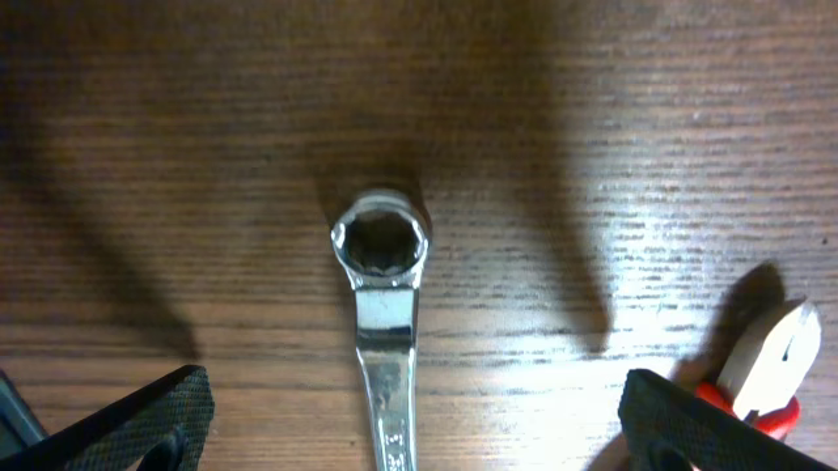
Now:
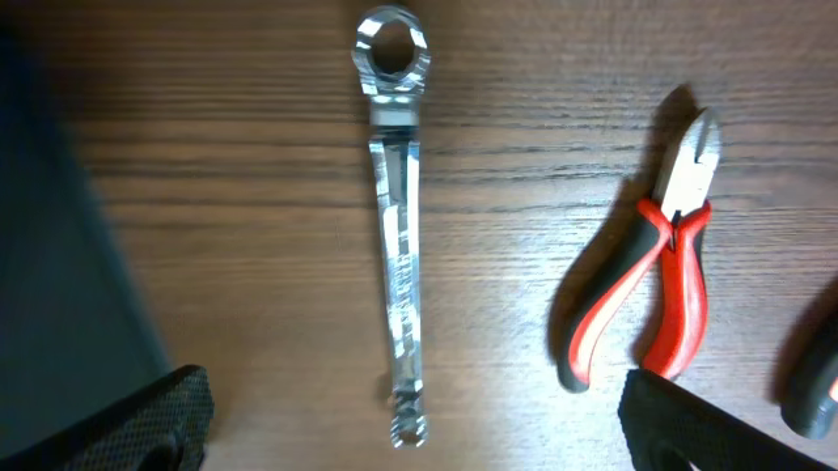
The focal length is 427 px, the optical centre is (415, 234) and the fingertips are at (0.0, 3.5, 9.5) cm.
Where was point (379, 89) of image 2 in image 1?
[368, 286]
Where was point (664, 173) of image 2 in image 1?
[738, 362]
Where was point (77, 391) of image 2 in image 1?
out of view
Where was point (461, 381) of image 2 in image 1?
out of view
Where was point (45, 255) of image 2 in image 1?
out of view
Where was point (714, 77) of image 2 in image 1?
[810, 253]
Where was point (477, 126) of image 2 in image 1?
[491, 307]
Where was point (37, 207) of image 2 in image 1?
out of view
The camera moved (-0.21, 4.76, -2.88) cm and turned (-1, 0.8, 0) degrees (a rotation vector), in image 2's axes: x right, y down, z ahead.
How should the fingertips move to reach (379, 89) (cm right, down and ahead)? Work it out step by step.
Same point in image 1: (368, 286)
Lens distortion: small
Without the rotation = (368, 286) rotated by (1, -0.8, 0) degrees = (362, 279)
Disparity in y = 279 - 89 = 190 px
Pixels from centre = 279 - 234 = 45 px
Depth = (focal length * move down - pixels from centre * move ahead) / disparity = (427 * 4.76 - 45 * (-2.88)) / 190 = (2032.52 - (-129.6)) / 190 = 2162.12 / 190 = 11.4 cm
Right of the camera = (x - centre x) * depth / focal length = (379 - 415) * 11.4 / 427 = -1.0 cm
Down from the camera = (y - centre y) * depth / focal length = (89 - 234) * 11.4 / 427 = -3.9 cm
Offset = (right, down, depth) - fingertips = (-1.0, -3.9, 11.4) - (0.0, 3.5, 9.5) = (-1.0, -7.4, 1.9) cm
Between the fingers? no
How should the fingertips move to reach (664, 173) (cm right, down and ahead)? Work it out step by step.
Same point in image 1: (738, 362)
Lens distortion: small
Without the rotation = (738, 362) rotated by (1, -0.8, 0) degrees = (727, 353)
Disparity in y = 353 - 173 = 180 px
Pixels from centre = 353 - 234 = 119 px
Depth = (focal length * move down - pixels from centre * move ahead) / disparity = (427 * 4.76 - 119 * (-2.88)) / 180 = (2032.52 - (-342.72)) / 180 = 2375.24 / 180 = 13.2 cm
Right of the camera = (x - centre x) * depth / focal length = (664 - 415) * 13.2 / 427 = 7.7 cm
Down from the camera = (y - centre y) * depth / focal length = (173 - 234) * 13.2 / 427 = -1.9 cm
Offset = (right, down, depth) - fingertips = (7.7, -1.9, 13.2) - (0.0, 3.5, 9.5) = (7.7, -5.4, 3.7) cm
Between the fingers? no
